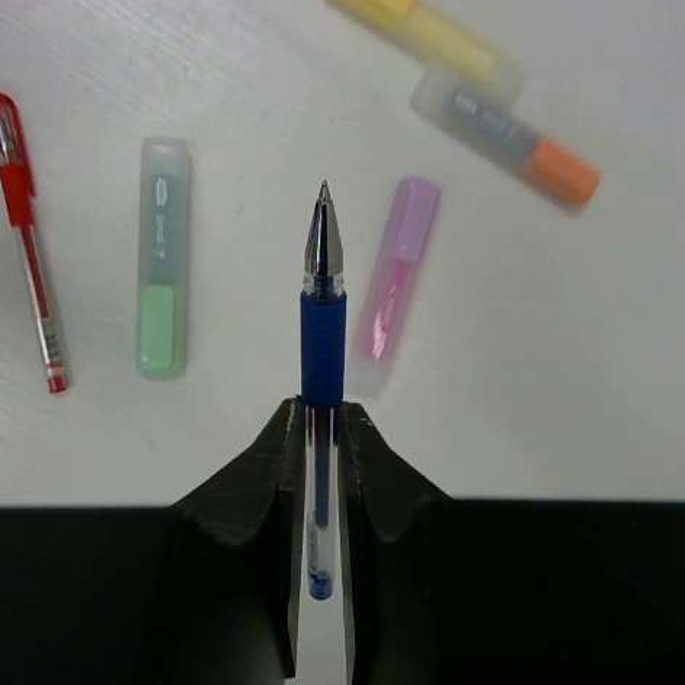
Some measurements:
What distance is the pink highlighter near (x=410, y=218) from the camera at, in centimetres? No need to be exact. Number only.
30
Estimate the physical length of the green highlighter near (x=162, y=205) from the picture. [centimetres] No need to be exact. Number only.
12
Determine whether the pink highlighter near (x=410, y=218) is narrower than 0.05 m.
yes
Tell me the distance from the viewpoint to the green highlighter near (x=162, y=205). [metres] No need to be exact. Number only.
0.28
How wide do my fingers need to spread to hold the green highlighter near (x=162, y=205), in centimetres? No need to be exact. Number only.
2
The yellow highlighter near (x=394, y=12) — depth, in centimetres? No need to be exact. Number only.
29
